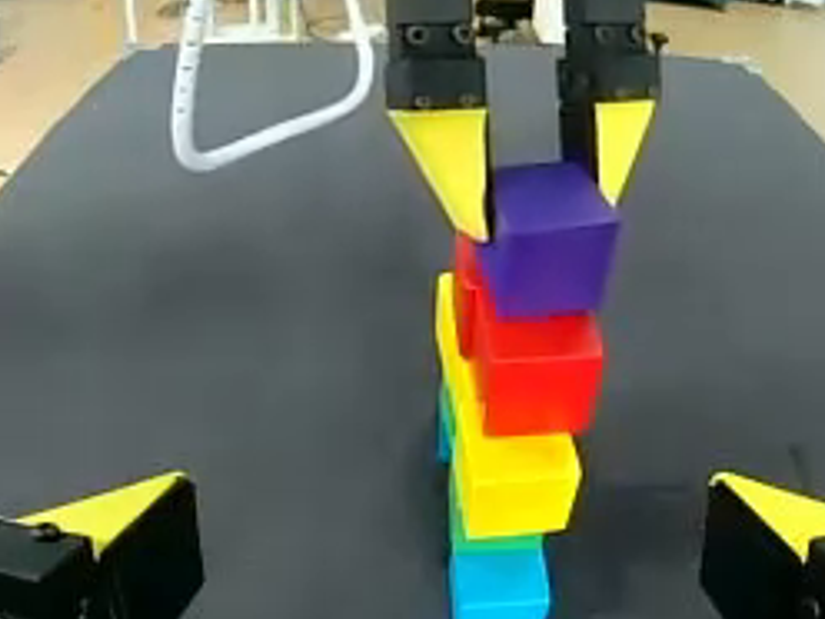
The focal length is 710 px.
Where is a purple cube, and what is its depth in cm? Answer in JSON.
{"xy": [557, 227], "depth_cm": 17.6}
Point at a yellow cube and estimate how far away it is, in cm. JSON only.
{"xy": [517, 487], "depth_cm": 18.3}
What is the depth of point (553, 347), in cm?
18.1
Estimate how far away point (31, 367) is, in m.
0.307
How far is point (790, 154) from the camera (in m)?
0.549
